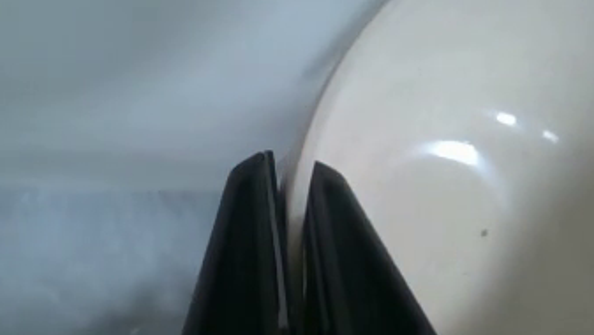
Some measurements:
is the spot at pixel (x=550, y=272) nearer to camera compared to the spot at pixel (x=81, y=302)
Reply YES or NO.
YES
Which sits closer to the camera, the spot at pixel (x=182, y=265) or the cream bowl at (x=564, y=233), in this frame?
The cream bowl at (x=564, y=233)
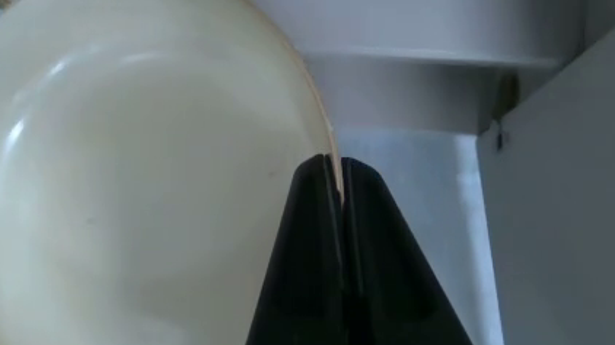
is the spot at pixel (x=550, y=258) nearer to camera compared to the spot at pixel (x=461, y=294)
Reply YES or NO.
YES
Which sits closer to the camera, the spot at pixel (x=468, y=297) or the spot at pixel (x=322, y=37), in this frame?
The spot at pixel (x=322, y=37)
